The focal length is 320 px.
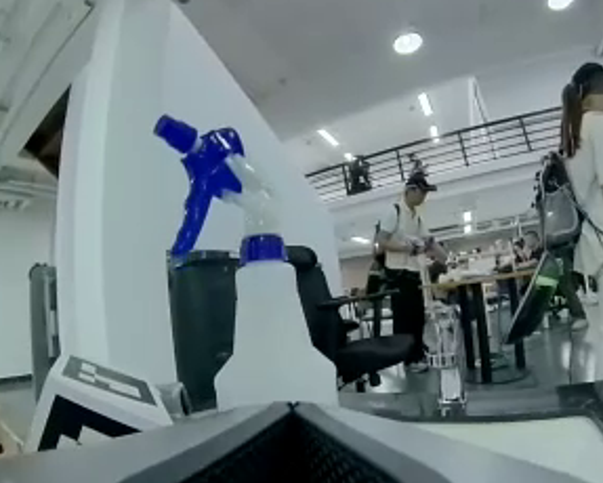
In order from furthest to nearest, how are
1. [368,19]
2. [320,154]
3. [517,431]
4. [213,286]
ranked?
[320,154], [368,19], [213,286], [517,431]

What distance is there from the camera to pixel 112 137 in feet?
2.888

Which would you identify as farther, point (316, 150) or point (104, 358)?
point (316, 150)

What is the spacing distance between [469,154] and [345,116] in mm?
3057

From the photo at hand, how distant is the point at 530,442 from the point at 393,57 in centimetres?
675.3

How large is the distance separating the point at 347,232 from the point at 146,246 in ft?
18.351

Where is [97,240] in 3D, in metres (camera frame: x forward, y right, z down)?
(0.811, -0.577, -0.008)

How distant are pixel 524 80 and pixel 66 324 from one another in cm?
750.2

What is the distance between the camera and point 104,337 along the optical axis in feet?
2.488

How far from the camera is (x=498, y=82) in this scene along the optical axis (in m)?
5.355

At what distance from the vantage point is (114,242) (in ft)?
2.736

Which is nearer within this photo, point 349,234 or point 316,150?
point 349,234

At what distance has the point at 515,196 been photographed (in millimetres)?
4947

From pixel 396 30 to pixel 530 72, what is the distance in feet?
9.034

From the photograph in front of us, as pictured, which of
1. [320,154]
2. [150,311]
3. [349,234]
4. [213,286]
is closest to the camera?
[150,311]

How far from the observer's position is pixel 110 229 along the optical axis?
2.725 ft

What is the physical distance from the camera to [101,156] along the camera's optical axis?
0.853 meters

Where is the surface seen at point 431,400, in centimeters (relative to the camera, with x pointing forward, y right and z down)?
(52.4, 24.3, 29.3)

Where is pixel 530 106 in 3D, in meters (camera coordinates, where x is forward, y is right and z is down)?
(5.022, 4.299, -2.610)

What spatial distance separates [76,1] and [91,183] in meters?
1.220

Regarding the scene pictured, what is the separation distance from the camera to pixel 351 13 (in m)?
4.661

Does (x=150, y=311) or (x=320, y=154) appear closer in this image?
(x=150, y=311)

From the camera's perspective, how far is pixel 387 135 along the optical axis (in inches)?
279.68
